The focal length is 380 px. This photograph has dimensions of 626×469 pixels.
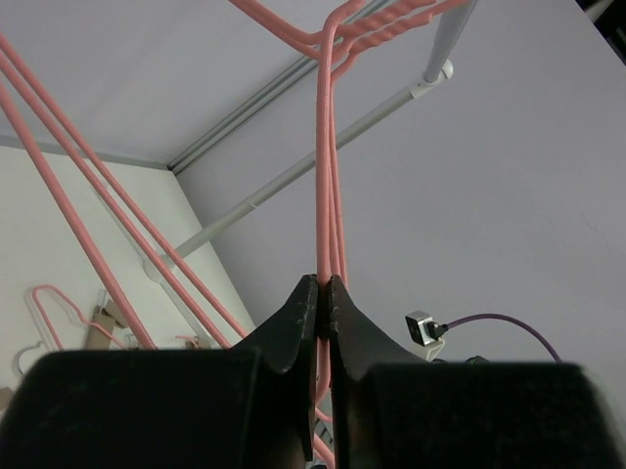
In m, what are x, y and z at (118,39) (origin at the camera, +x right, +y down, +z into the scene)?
(-0.302, -0.296, 0.572)

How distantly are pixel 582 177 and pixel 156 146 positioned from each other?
0.920 metres

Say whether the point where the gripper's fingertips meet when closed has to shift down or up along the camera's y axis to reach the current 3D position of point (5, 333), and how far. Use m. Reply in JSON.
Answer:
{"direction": "down", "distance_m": 0.101}

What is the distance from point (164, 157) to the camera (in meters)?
0.970

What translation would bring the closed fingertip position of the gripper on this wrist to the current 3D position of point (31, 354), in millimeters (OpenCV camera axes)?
(-358, 130, 322)

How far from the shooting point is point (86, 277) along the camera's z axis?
595 mm

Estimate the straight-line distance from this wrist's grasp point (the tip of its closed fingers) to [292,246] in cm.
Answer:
79.6

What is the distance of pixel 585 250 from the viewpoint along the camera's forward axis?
753mm

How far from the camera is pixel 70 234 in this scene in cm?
61.3

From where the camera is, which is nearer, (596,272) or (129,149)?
(596,272)

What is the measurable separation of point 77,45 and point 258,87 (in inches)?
16.59

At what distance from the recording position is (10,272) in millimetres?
502

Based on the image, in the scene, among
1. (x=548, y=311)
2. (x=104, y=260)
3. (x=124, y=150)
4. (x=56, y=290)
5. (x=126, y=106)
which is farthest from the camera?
(x=124, y=150)

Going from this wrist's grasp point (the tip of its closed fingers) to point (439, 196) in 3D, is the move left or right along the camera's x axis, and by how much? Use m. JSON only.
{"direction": "right", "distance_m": 0.264}

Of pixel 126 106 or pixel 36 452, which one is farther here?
pixel 126 106

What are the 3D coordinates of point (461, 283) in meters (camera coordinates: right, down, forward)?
(0.312, 0.106, 0.829)

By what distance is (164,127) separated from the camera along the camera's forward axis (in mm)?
845

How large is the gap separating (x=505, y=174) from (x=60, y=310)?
0.827 meters

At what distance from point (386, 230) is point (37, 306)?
25.76 inches

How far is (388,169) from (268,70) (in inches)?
13.90

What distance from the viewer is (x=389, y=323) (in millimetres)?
882

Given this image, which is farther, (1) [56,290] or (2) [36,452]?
(1) [56,290]

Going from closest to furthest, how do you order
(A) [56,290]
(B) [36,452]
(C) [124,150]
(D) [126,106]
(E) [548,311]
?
1. (B) [36,452]
2. (A) [56,290]
3. (D) [126,106]
4. (E) [548,311]
5. (C) [124,150]

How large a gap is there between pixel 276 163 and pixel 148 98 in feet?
1.054

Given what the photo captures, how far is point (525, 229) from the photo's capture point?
2.571 feet

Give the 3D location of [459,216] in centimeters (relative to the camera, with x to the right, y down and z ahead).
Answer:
(30.4, -4.0, 82.2)

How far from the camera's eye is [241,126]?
961mm
